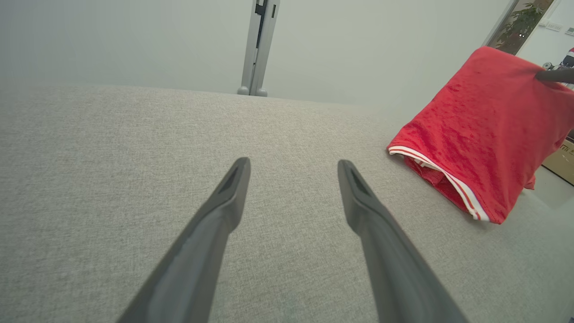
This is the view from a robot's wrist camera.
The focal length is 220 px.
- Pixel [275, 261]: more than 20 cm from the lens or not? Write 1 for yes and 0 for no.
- 0
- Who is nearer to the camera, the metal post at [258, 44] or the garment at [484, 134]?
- the garment
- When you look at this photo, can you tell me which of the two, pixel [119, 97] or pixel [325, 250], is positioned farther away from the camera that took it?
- pixel [119, 97]
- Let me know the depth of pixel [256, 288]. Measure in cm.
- 15.0 cm
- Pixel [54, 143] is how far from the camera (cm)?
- 19.5 cm
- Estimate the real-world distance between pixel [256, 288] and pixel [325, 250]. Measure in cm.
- 6.6 cm
